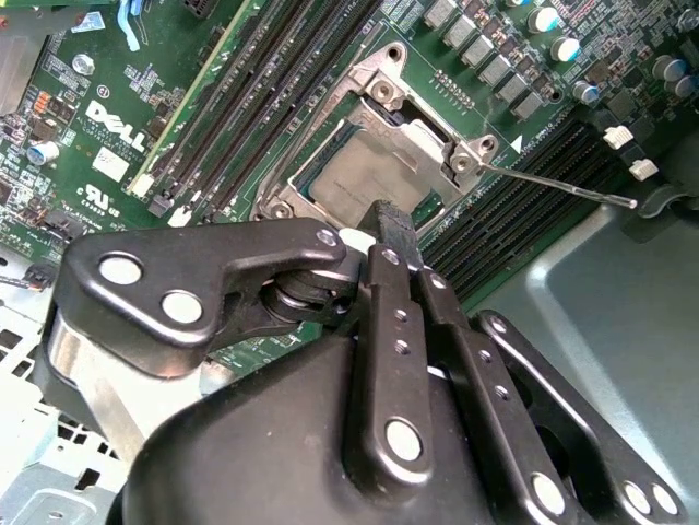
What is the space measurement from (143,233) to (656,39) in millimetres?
199

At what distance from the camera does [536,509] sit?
63 millimetres

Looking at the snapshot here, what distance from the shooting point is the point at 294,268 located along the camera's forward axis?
0.104 m

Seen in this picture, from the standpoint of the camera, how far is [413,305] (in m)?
0.101

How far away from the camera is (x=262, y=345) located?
25.1 cm

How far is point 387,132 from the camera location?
17.0 cm

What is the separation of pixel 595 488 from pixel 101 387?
9.3cm

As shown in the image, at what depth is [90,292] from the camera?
0.214ft

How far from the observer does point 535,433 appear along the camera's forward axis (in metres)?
0.079

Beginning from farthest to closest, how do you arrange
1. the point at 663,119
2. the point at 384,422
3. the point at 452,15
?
1. the point at 663,119
2. the point at 452,15
3. the point at 384,422

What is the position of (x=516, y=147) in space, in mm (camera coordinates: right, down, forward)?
(74, -50, 190)

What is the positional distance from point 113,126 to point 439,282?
0.154 meters

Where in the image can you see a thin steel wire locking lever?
[556, 183]

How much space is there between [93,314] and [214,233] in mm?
32

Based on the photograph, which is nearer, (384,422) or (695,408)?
(384,422)

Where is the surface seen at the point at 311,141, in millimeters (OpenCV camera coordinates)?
(-16, -51, 187)

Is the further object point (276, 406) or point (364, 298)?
point (364, 298)

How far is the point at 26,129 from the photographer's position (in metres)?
0.185
